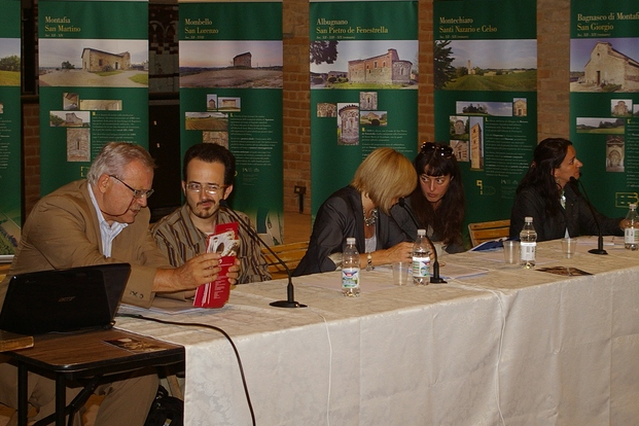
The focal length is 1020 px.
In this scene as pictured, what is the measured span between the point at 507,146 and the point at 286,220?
356 centimetres

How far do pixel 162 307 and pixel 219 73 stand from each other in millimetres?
4314

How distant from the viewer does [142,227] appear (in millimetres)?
3718

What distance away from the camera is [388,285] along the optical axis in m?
3.89

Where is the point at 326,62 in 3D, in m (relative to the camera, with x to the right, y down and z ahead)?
(0.05, -1.10, 7.45)

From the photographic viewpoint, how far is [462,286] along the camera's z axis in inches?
152

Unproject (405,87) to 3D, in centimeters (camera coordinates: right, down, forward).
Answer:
(62, -89, 727)

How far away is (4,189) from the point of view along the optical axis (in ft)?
25.3

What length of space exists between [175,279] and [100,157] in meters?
0.52

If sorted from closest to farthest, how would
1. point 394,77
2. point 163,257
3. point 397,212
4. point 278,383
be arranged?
1. point 278,383
2. point 163,257
3. point 397,212
4. point 394,77

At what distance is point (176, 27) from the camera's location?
1052cm

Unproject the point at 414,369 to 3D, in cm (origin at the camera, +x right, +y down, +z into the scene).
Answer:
(32, 53, 347)

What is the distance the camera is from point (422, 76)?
9.86 metres

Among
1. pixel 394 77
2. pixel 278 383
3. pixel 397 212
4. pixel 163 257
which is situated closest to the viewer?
pixel 278 383

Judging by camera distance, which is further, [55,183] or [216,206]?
[55,183]

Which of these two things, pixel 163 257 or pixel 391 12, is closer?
pixel 163 257

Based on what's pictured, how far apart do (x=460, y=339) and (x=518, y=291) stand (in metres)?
0.33

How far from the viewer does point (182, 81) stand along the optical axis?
25.2 feet

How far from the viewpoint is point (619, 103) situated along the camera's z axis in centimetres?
701

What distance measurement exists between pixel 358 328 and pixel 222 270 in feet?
1.59

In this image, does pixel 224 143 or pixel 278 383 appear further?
pixel 224 143

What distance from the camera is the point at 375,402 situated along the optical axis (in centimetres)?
337

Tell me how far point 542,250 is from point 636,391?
81 cm
